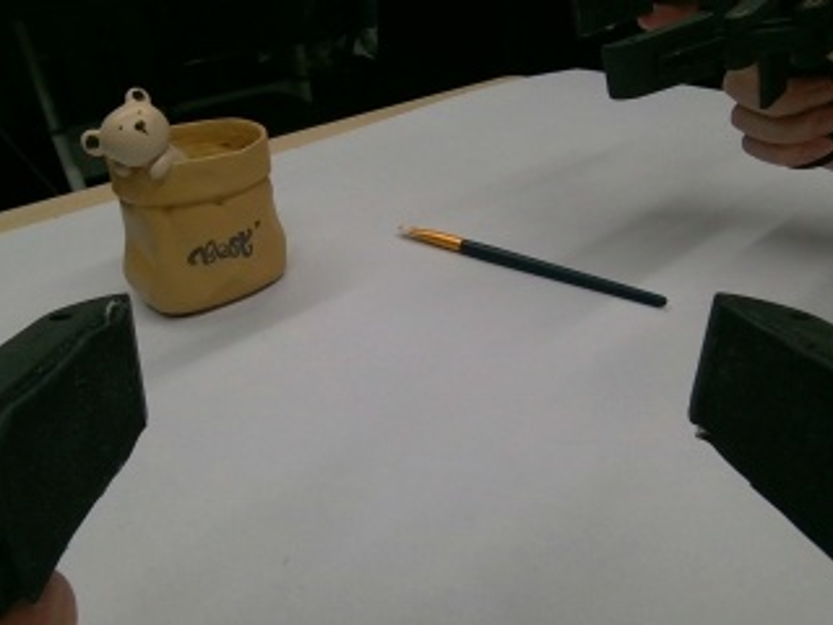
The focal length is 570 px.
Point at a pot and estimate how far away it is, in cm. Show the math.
Pixel: (201, 217)
Edge pixels: (124, 214), (270, 167)
Apparent size = sqrt((270 - 124)**2 + (214 - 167)**2) = 153 px
Actual size ~ 7.2 cm
Depth = focal length * actual size / apparent size = 570 * 7.2 / 153 = 26.8 cm
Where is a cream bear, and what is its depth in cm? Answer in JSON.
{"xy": [134, 131], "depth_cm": 23.1}
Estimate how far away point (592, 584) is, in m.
0.163
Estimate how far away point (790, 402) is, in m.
0.073
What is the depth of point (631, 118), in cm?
51.3
